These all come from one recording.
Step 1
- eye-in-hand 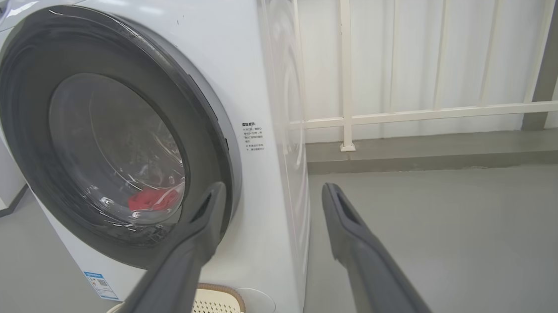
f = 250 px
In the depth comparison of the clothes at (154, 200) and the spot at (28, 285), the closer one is the clothes at (154, 200).
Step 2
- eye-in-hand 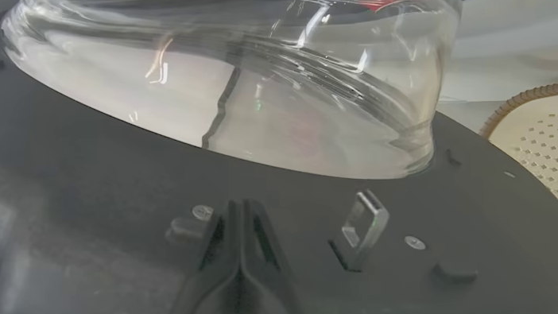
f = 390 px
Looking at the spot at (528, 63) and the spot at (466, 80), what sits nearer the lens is the spot at (528, 63).
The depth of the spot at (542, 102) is 43 cm.
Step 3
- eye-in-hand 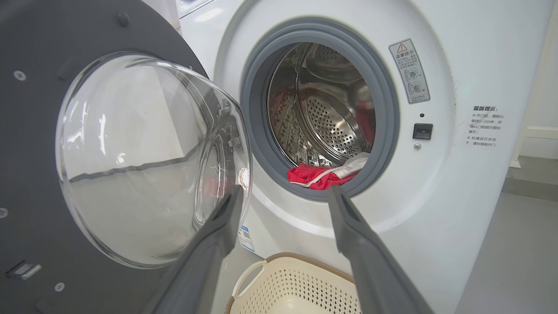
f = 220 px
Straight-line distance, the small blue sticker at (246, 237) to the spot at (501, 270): 71 cm.
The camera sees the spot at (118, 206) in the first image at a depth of 50 cm.
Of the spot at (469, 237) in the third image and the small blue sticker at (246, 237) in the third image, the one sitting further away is the small blue sticker at (246, 237) in the third image.
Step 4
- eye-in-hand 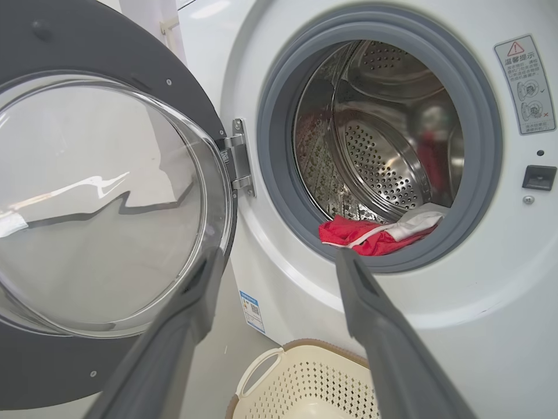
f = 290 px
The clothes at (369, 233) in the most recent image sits 45 cm from the camera.
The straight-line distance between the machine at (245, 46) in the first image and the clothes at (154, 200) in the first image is 38 cm.
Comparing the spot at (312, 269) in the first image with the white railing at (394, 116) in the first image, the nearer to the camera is the spot at (312, 269) in the first image.
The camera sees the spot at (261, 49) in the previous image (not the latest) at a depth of 39 cm.
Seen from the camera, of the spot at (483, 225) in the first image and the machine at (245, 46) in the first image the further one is the spot at (483, 225) in the first image.
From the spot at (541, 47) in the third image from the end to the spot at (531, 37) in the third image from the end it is 2 cm.
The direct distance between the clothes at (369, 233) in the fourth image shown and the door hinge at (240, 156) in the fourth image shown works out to 25 cm.
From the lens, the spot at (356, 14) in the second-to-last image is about 28 cm away.
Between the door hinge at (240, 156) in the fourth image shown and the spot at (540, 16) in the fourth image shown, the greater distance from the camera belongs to the door hinge at (240, 156) in the fourth image shown.
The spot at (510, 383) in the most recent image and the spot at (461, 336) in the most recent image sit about 7 cm from each other.
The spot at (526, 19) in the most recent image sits 22 cm from the camera.
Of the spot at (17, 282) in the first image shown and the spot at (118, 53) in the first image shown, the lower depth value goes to the spot at (118, 53) in the first image shown.
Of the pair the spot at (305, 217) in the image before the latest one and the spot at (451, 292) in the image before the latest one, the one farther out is the spot at (305, 217) in the image before the latest one.
